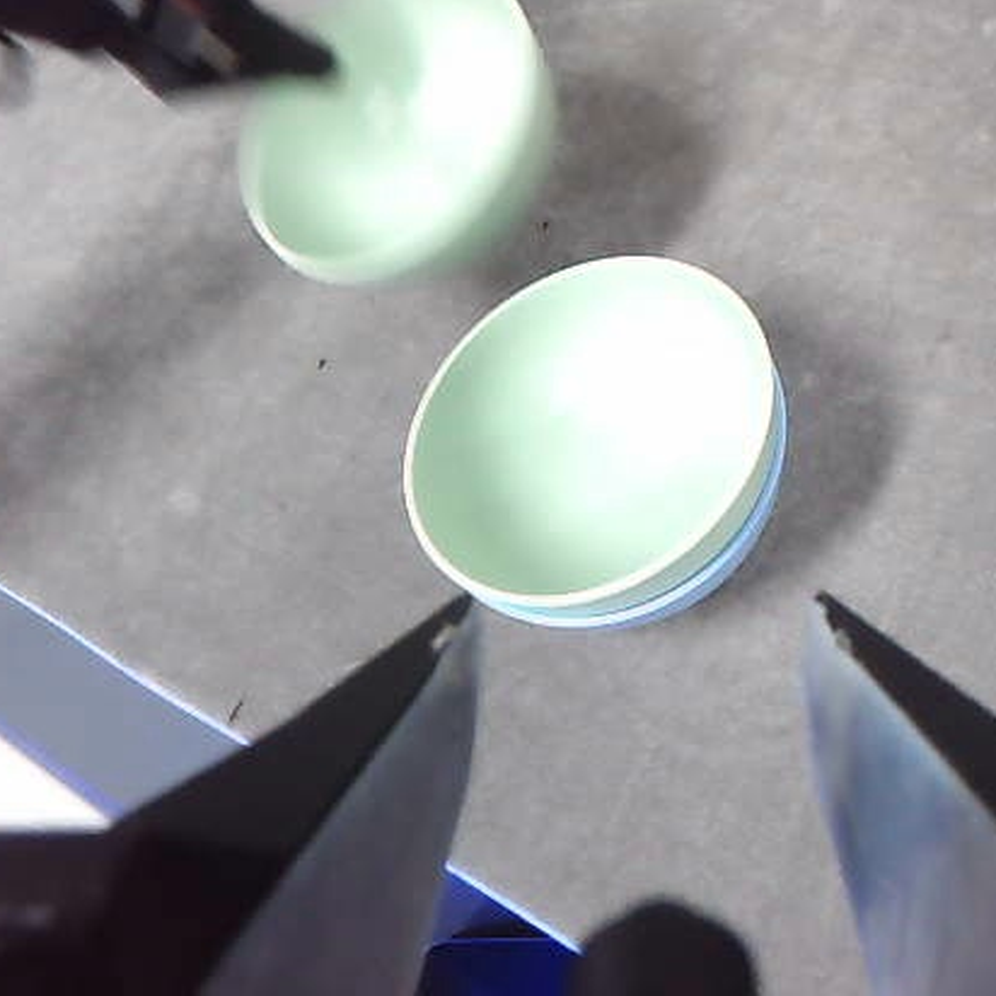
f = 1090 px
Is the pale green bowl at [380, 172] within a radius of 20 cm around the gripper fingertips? No
